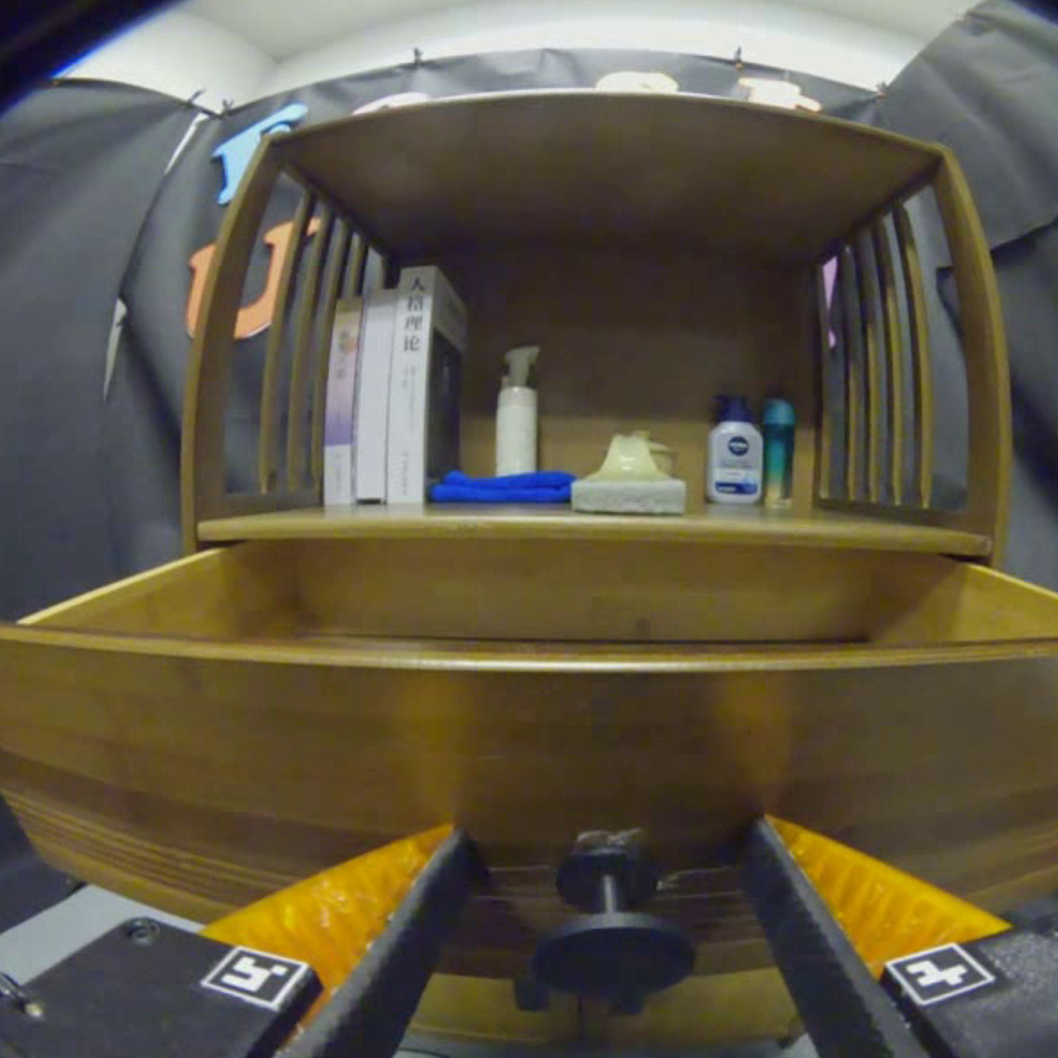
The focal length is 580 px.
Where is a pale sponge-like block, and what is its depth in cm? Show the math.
Pixel: (597, 494)
Endpoints: (572, 496), (685, 496)
Size in the image = 685 − 572 = 113 px
Physical size ≈ 7.0 cm
Depth = focal length × physical size ÷ size in the image = 580 × 7.0 ÷ 113 = 35.9 cm
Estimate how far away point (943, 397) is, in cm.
85.6
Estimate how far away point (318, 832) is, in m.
0.14
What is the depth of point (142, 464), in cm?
80.6
